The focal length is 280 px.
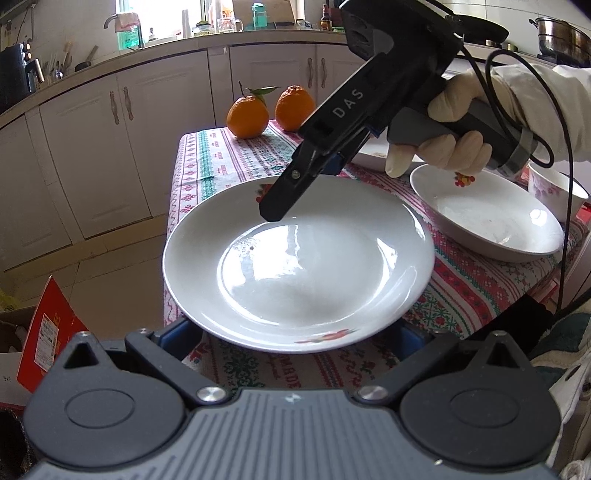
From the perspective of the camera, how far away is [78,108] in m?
0.731

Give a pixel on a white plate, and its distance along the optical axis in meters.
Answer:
(299, 266), 0.188 meters

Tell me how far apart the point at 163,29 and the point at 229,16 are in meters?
0.378

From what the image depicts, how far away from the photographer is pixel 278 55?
0.949 metres

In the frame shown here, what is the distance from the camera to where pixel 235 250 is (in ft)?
0.669

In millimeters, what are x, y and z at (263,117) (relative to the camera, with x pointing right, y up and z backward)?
(-52, 239, -465)

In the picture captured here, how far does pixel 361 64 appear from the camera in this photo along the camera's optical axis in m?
1.084

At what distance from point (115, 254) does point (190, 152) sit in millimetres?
981

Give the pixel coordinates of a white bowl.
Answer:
(554, 192)

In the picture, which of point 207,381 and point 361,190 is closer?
point 207,381

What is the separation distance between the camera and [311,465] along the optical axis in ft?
0.128

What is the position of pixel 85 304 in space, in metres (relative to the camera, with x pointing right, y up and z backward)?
(-0.858, -0.235, -0.888)

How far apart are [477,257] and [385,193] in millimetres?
104

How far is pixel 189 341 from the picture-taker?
0.119m

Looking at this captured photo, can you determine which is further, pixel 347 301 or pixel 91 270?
pixel 91 270

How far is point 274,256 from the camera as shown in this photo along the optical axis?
0.646 feet

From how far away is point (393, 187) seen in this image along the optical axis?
30.7 centimetres

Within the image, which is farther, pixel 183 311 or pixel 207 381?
pixel 183 311

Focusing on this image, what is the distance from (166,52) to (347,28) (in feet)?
3.162
